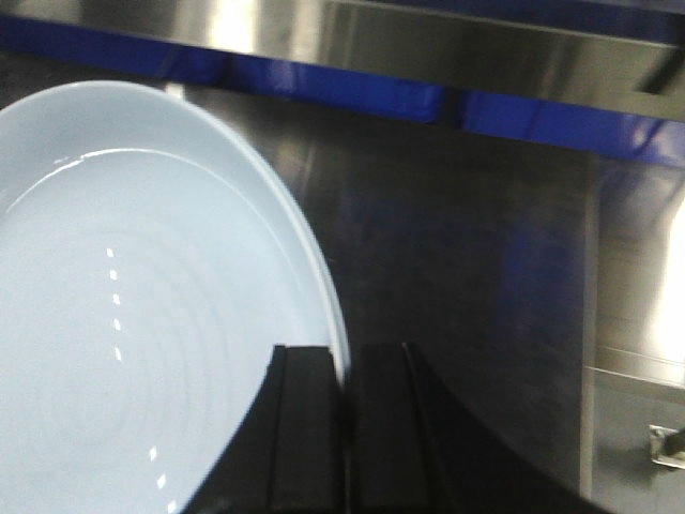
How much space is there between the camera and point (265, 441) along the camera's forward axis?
0.085 meters

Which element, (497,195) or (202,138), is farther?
(497,195)

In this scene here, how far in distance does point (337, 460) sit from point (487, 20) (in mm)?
336

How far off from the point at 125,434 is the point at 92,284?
0.148 feet

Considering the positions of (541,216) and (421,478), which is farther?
(541,216)

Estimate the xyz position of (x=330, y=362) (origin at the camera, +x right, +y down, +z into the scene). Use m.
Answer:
(-0.002, 0.025, 0.105)

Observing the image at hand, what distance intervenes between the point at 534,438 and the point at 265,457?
26.7 cm

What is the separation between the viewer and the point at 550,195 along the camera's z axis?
407mm

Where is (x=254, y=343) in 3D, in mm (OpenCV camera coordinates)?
(-24, 29, 147)

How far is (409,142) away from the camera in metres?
0.438

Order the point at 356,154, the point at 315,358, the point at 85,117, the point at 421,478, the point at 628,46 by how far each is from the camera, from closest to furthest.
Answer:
the point at 421,478, the point at 315,358, the point at 85,117, the point at 628,46, the point at 356,154

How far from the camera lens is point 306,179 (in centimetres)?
42.5

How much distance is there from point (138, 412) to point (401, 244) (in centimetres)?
25.4

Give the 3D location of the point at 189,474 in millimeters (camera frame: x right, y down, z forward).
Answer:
(-41, 65, 147)

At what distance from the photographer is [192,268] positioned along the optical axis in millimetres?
155

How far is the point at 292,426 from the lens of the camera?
0.089 m

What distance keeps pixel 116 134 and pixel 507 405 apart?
0.265 meters

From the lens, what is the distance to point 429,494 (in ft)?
0.243

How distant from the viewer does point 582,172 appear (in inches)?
16.33

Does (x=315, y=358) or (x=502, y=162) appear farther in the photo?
(x=502, y=162)

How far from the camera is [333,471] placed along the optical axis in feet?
0.260

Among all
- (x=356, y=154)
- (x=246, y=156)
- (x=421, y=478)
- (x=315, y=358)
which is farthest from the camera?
(x=356, y=154)

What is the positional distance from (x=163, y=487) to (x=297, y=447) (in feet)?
0.277
